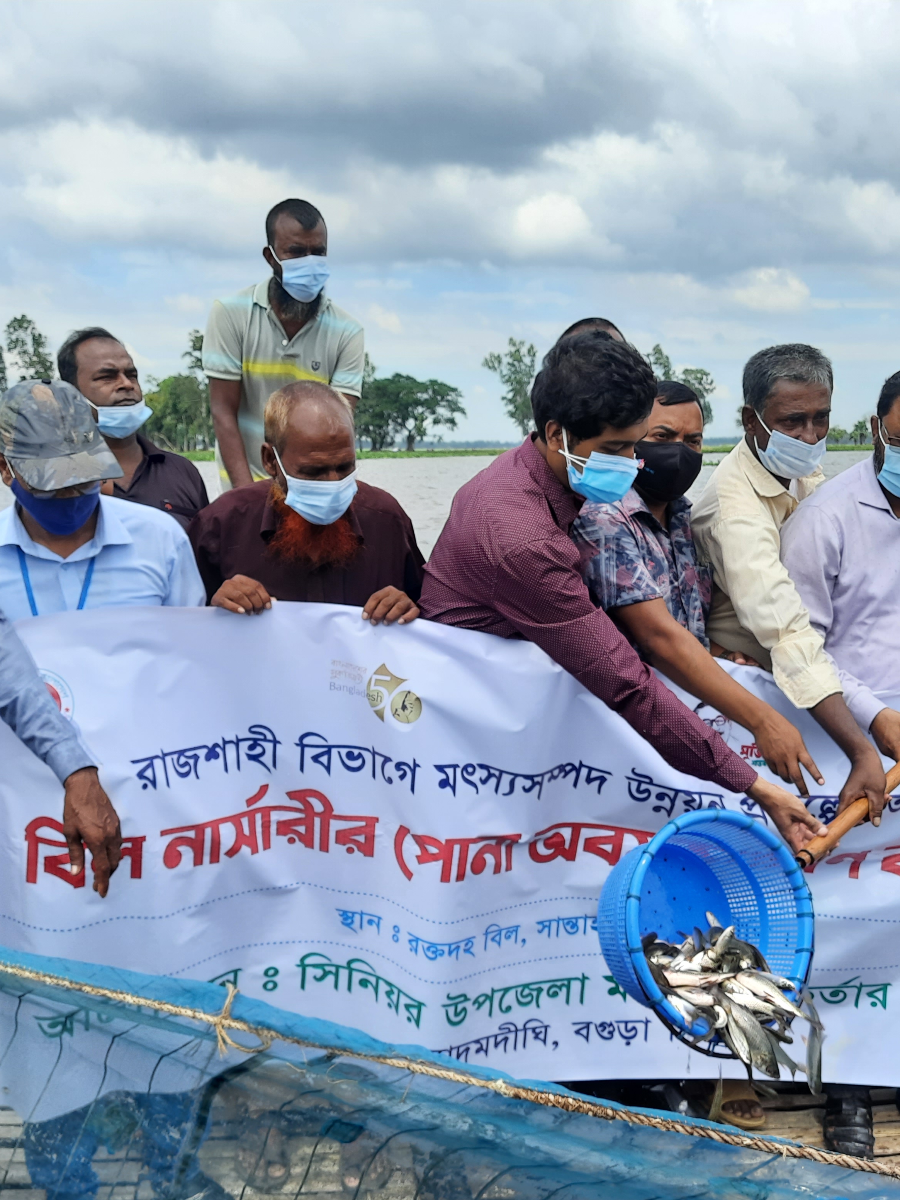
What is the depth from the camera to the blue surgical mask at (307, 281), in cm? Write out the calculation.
Opposite edges: (279, 275), (329, 275)
Real span across the line of sight ~ 11.5 cm
Apparent span = 329 - 279 = 50 px
Focal length ~ 1240 px
Distance = focal length * real span / apparent span = 1240 * 11.5 / 50 = 285.2 cm
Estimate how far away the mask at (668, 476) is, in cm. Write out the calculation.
Opposite edges: (636, 457), (703, 457)
Real span across the line of sight ~ 12.0 cm
Apparent span = 703 - 636 = 67 px
Distance = focal length * real span / apparent span = 1240 * 12.0 / 67 = 222.1 cm
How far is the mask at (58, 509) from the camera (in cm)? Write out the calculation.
Opposite edges: (10, 489), (99, 495)
Real span across the line of sight ~ 13.8 cm
Apparent span = sqrt((99 - 10)**2 + (495 - 489)**2) = 89 px
Distance = focal length * real span / apparent span = 1240 * 13.8 / 89 = 192.3 cm
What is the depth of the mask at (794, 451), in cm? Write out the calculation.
Opposite edges: (754, 451), (825, 451)
Real span across the line of sight ~ 12.7 cm
Apparent span = 825 - 754 = 71 px
Distance = focal length * real span / apparent span = 1240 * 12.7 / 71 = 221.8 cm
